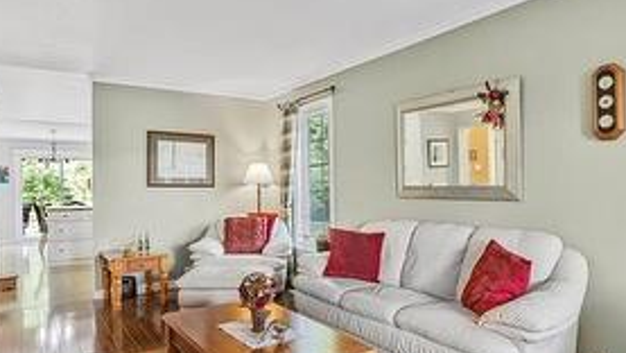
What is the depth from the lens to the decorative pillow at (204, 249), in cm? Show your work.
Opposite edges: (189, 249), (223, 245)
Physical size across the view ≈ 36.1 cm
Apparent size = √((223 - 189)² + (249 - 245)²) = 34 px
Focal length ≈ 450 px
Distance from the camera = focal length × physical size / apparent size = 450 × 36.1 / 34 = 477.8 cm
